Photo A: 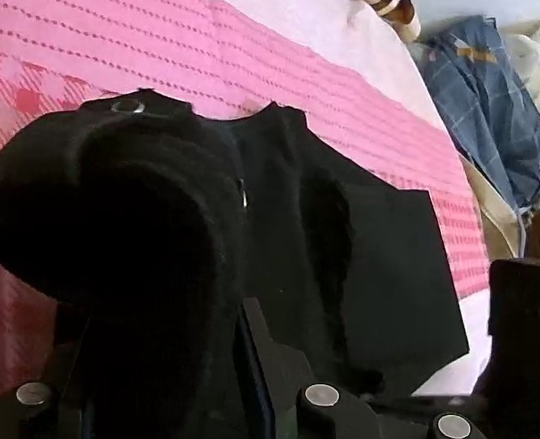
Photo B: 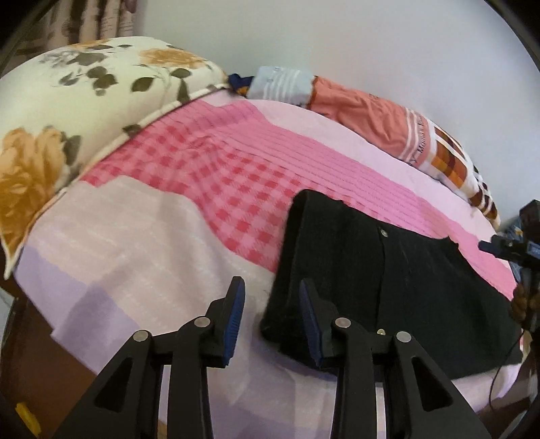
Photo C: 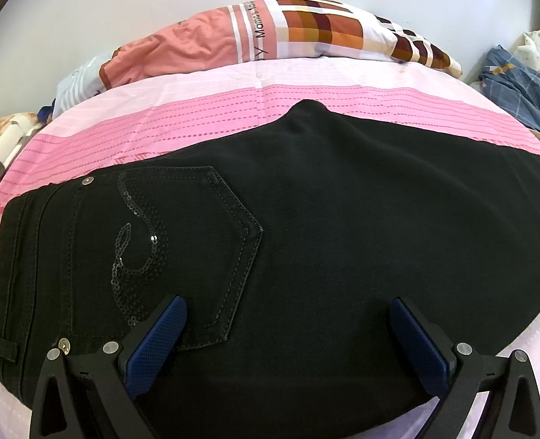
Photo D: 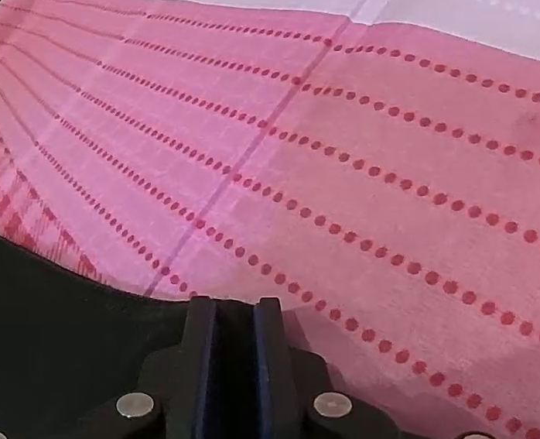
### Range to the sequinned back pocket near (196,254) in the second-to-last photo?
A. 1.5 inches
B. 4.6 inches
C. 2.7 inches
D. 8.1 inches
B

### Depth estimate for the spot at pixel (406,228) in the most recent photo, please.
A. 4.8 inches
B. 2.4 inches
A

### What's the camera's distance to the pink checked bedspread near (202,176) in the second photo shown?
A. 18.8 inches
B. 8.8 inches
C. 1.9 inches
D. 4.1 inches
B

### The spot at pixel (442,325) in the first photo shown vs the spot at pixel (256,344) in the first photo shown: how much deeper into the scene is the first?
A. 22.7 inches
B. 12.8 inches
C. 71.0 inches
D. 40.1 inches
B

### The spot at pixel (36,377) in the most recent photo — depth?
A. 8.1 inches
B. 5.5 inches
B

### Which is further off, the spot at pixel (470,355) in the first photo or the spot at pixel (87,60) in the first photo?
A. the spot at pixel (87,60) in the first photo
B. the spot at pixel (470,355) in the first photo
B

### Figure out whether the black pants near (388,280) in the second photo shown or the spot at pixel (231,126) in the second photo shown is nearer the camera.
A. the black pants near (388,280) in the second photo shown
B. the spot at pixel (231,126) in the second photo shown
A

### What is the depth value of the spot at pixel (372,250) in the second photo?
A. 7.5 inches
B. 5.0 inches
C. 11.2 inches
A

